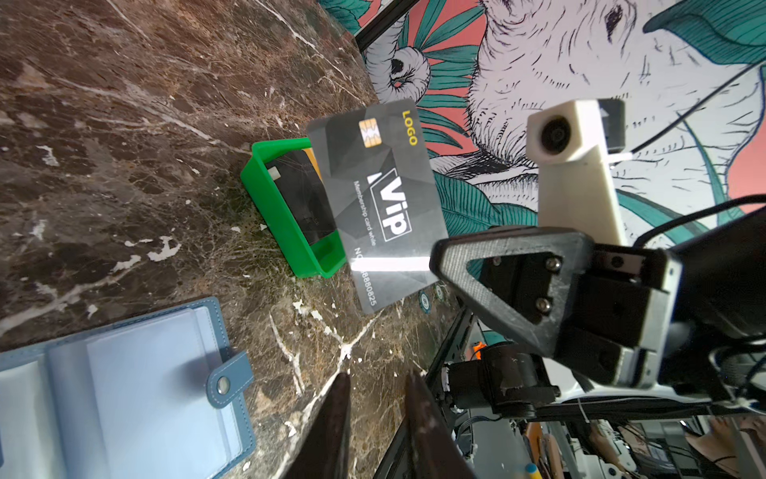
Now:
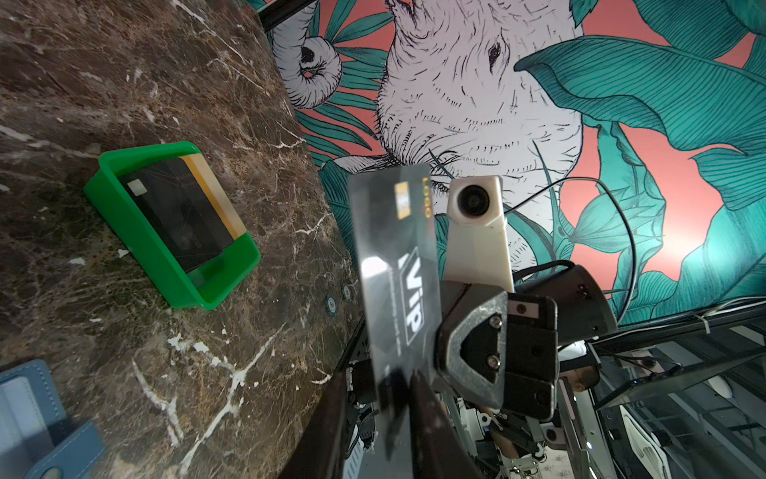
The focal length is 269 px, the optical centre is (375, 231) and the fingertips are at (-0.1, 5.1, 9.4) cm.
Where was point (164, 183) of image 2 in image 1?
[293, 170]
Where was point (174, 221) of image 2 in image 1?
[297, 203]
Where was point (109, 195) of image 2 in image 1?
[257, 176]
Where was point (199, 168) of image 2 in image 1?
[316, 159]
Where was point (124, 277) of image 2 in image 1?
[264, 246]
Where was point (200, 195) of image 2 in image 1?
[317, 181]
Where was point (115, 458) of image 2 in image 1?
[258, 390]
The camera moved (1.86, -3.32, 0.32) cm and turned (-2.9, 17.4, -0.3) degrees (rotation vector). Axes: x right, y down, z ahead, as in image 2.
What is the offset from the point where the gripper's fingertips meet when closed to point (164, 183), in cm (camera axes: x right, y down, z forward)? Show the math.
Match in image 1: (293, 170)
Lens distortion: small
Without the rotation = (293, 170) rotated by (2.9, -17.4, 0.3) degrees = (189, 144)
Disparity in y = 144 - 183 = -39 px
Pixels from centre = 144 - 231 = -87 px
Depth = (focal length * move down - pixels from centre * move ahead) / disparity = (269 * (-3.32) - (-87) * 0.32) / (-39) = (-893.08 - (-27.84)) / (-39) = -865.24 / (-39) = 22.2 cm
Right of the camera ≈ -17.4 cm
Down from the camera ≈ -3.7 cm
From the fingertips = (right, down, depth) - fingertips = (-17.4, -3.7, 22.2) - (-0.1, 5.1, 9.4) = (-17.3, -8.8, 12.8) cm
Between the fingers? no
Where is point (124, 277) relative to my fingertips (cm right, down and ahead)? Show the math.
Match in image 1: (264, 246)
Lens distortion: small
Without the rotation = (264, 246) rotated by (2.9, -17.4, 0.3) degrees = (151, 233)
Disparity in y = 233 - 277 = -44 px
Pixels from centre = 233 - 231 = 2 px
Depth = (focal length * move down - pixels from centre * move ahead) / disparity = (269 * (-3.32) - 2 * 0.32) / (-44) = (-893.08 - 0.64) / (-44) = -893.72 / (-44) = 20.3 cm
Right of the camera ≈ -19.0 cm
Down from the camera ≈ 3.3 cm
From the fingertips = (right, down, depth) - fingertips = (-19.0, 3.3, 20.3) - (-0.1, 5.1, 9.4) = (-18.9, -1.8, 10.9) cm
Between the fingers? no
